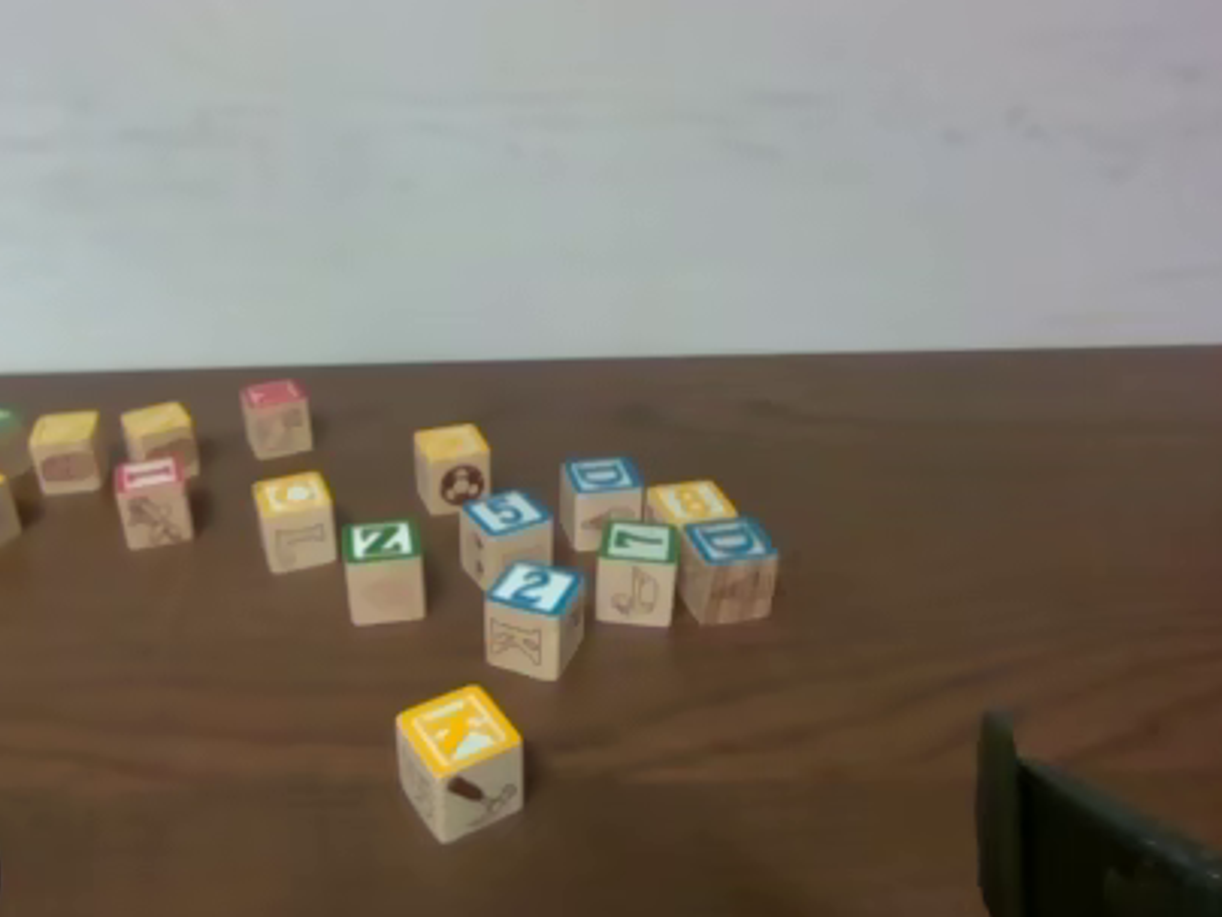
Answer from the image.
Farther one, the cube at pixel column 382, row 543 or the block at pixel column 458, row 739?
The cube.

Grasp planning: width of the cube at pixel column 382, row 543? Measure in m.
0.029 meters.

